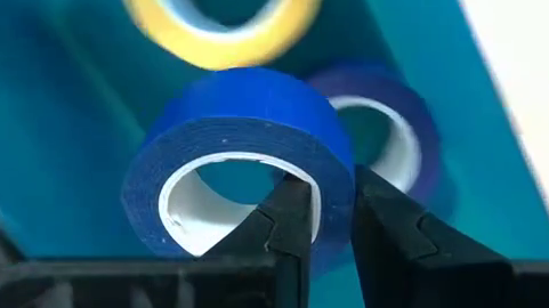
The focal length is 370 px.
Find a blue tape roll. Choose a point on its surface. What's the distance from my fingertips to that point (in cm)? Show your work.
Where the fingertips would meet: at (328, 189), depth ≈ 11.0 cm
Blue tape roll: at (358, 84), depth ≈ 12.9 cm
Ahead = object depth - fingertip depth = 12.9 - 11.0 = 1.9 cm
Right of the fingertips ≈ 1.2 cm
Down from the fingertips ≈ -3.3 cm
Distance = √(ahead² + right² + down²) = √(1.9² + 1.2² + (-3.3)²) = 4.0 cm
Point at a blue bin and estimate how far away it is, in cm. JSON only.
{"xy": [53, 82], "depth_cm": 13.9}
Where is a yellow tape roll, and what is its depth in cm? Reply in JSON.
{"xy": [217, 47], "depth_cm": 12.0}
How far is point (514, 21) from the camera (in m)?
0.14
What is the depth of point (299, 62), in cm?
14.5
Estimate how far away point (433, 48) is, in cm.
13.9
